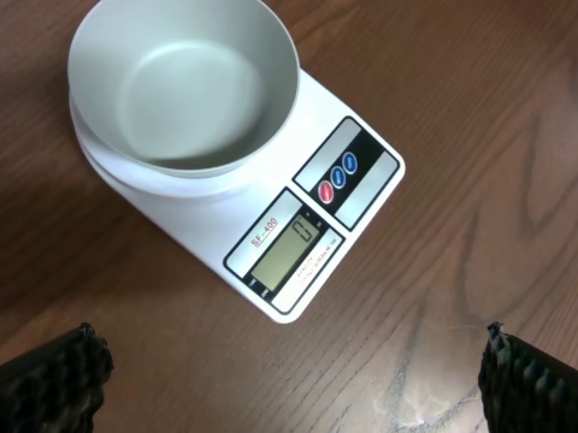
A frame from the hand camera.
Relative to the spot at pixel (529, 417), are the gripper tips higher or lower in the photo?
Higher.
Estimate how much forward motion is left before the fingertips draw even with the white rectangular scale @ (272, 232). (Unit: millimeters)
159mm.
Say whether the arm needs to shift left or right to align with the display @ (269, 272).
Left.
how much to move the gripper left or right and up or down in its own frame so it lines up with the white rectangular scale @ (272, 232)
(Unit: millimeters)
Left by 17mm, down by 52mm.
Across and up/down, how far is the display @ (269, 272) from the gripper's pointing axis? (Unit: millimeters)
Left by 19mm, down by 73mm.
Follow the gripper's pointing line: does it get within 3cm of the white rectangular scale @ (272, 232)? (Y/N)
N.
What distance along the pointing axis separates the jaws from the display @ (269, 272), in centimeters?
14.3cm.
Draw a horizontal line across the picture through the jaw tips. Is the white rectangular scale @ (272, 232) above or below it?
Above.
